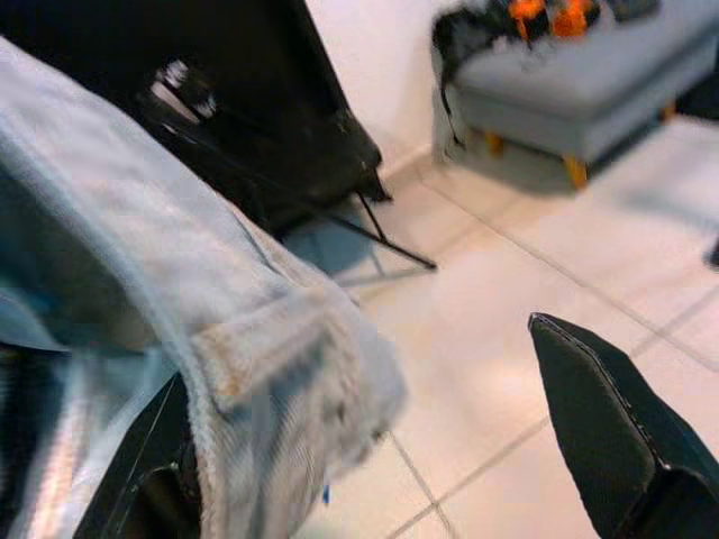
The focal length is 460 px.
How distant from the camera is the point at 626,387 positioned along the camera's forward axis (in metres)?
0.075

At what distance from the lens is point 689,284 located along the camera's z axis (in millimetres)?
890

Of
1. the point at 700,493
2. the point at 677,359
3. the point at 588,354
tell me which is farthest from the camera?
the point at 677,359

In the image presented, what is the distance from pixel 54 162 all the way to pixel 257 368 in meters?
0.050

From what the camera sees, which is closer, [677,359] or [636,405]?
[636,405]

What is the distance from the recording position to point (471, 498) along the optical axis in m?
0.812

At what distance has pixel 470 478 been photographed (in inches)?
32.63

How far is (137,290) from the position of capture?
0.073 metres

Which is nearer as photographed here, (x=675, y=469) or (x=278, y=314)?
(x=675, y=469)

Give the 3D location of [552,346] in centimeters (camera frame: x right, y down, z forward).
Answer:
(4.2, 1.8, 10.0)

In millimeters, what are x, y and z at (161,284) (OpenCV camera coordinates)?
(-35, 4, 82)

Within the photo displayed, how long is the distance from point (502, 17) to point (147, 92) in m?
0.849

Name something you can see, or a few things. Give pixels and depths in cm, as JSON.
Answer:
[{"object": "denim hem", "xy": [270, 348], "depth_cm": 8.0}]

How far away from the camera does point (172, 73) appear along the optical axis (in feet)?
3.174

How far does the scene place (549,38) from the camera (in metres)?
1.055

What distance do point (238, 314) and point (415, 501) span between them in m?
0.886

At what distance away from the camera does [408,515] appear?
833 millimetres
